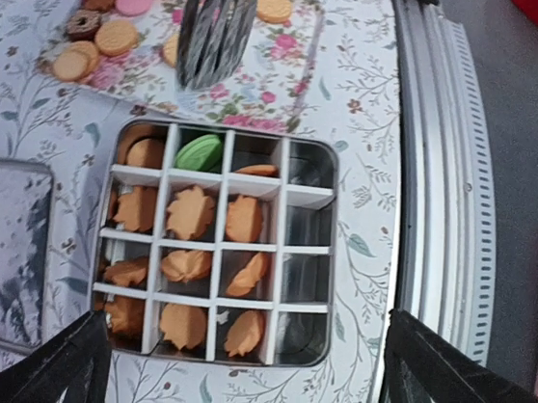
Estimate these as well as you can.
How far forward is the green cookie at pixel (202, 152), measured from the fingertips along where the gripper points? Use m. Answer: ~0.181 metres
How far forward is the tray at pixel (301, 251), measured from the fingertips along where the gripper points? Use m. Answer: ~0.126 metres
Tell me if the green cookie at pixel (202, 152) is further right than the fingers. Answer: No
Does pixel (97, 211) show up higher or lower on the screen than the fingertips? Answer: Higher
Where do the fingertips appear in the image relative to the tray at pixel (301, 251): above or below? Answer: Below
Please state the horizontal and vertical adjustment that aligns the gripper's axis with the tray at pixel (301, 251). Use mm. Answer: 41 millimetres right, then 72 millimetres down
